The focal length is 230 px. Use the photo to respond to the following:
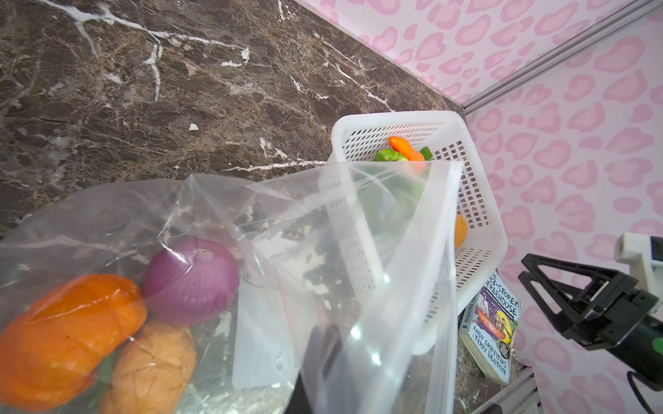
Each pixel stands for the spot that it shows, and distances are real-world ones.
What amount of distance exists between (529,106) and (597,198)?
0.280 m

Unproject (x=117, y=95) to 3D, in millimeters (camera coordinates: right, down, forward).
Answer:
(-216, -109, 244)

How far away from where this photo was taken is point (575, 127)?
0.578m

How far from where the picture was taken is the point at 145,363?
0.175 m

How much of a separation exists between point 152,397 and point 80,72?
0.289 m

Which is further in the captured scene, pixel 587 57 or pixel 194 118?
pixel 587 57

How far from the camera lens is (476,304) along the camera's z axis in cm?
49.4

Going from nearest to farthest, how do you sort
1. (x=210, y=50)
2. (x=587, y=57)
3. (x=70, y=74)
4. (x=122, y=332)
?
1. (x=122, y=332)
2. (x=70, y=74)
3. (x=210, y=50)
4. (x=587, y=57)

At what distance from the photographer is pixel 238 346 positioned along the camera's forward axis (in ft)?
0.757

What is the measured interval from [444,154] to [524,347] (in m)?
0.564

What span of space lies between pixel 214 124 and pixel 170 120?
4.7 cm

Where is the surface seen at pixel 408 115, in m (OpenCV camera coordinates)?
(0.126, -0.126, 0.343)

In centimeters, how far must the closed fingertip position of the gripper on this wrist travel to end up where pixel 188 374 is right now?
17.5

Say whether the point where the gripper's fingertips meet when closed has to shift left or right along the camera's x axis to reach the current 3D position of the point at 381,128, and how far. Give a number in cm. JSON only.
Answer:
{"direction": "right", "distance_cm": 8.2}

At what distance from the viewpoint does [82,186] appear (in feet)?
0.700

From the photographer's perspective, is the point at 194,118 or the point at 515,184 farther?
the point at 515,184

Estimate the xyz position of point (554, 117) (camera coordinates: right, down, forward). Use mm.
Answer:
(612, -218, 611)

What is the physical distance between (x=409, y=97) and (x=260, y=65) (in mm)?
382

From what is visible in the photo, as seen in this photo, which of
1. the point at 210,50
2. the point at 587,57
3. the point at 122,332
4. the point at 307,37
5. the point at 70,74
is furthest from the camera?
the point at 587,57

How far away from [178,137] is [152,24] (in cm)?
13.8

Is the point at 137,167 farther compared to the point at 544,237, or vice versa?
the point at 544,237

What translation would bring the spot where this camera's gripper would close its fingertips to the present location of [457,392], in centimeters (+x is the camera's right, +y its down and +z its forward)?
(24.9, 27.1, 33.4)

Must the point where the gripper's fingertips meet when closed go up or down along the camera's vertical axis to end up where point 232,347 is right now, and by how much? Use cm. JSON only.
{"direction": "down", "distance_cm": 7.9}

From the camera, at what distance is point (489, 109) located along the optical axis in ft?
2.426

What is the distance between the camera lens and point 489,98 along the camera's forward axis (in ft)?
2.360

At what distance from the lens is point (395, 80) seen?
55.6cm

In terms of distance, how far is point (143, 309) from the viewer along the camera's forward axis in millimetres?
183
